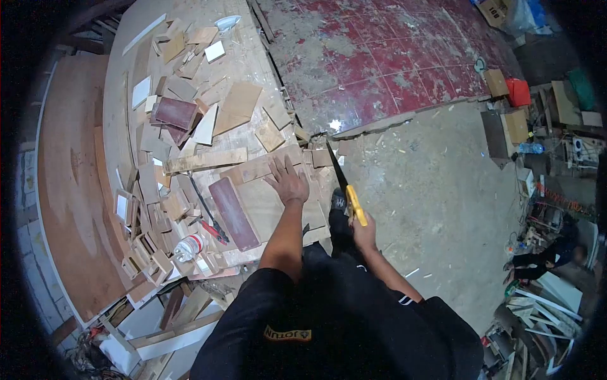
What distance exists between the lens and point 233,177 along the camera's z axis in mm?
642

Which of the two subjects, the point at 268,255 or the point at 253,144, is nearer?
the point at 268,255

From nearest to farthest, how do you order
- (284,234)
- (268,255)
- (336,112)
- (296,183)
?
(268,255), (284,234), (296,183), (336,112)

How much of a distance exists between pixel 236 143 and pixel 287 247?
45.1 centimetres

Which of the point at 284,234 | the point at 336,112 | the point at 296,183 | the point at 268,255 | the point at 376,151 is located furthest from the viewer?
the point at 376,151

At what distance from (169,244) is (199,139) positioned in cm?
51.6

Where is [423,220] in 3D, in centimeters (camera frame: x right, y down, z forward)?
(92.4, 20.1, 144.7)

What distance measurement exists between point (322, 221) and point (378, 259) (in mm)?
256

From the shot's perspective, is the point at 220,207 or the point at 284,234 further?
the point at 220,207

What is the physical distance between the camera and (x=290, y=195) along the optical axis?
0.625 metres

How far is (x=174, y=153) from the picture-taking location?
65.8cm

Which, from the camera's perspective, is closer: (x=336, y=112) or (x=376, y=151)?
(x=336, y=112)

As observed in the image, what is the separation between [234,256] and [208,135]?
0.486 m

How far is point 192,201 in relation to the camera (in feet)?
2.206

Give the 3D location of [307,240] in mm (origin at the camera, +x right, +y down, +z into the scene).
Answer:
(-24, 162, 714)

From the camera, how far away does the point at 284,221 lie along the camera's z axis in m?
0.507

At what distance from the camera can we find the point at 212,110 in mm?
599

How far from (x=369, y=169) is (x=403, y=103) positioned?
0.547 meters

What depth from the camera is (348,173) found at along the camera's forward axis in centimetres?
137.0

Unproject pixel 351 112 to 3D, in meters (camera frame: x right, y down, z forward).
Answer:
(0.244, -0.553, 1.177)

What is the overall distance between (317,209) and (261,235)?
0.735 feet

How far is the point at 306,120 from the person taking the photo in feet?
3.946

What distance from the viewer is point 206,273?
0.726 metres
